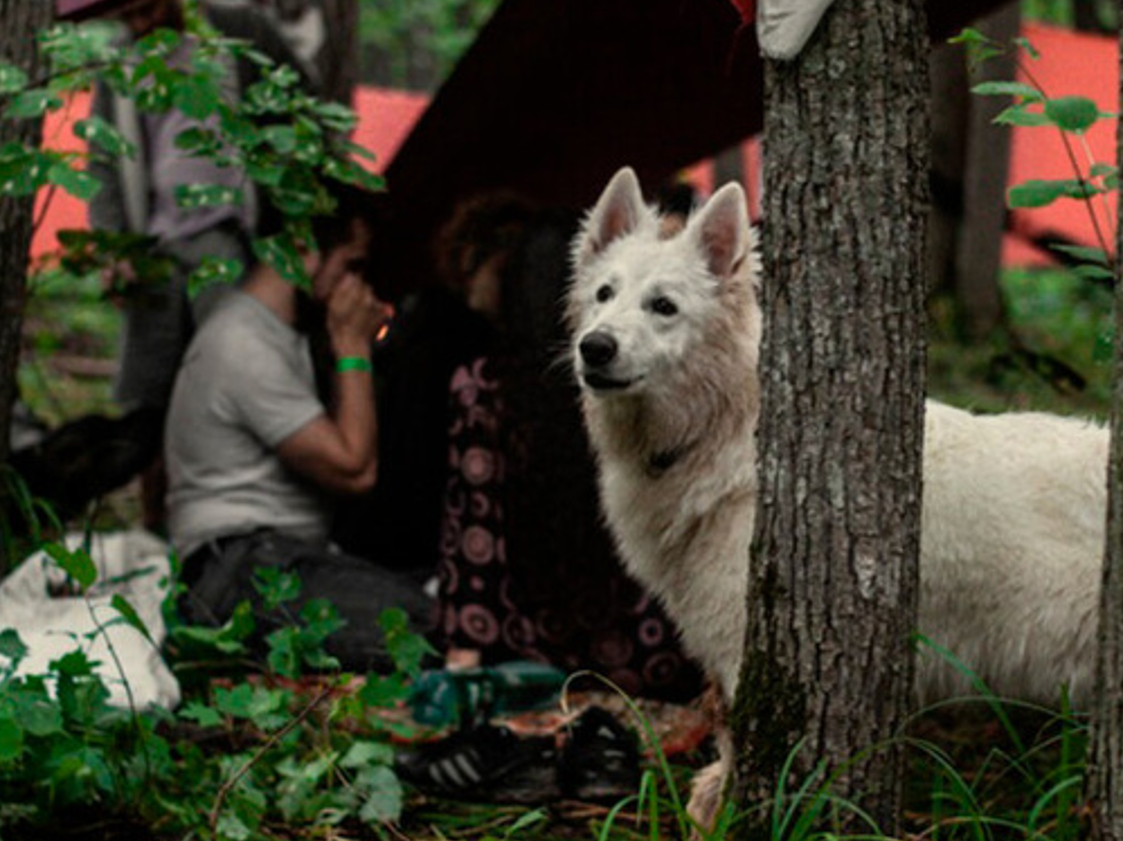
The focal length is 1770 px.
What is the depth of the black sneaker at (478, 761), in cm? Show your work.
Opposite edges: (397, 767), (557, 765)
True size across the line of sight ≈ 32.1 cm
Size in the image = √((557 - 397)² + (767 - 765)²) = 160 px
Distance from the camera = focal length × true size / size in the image = 1770 × 32.1 / 160 = 355.1 cm
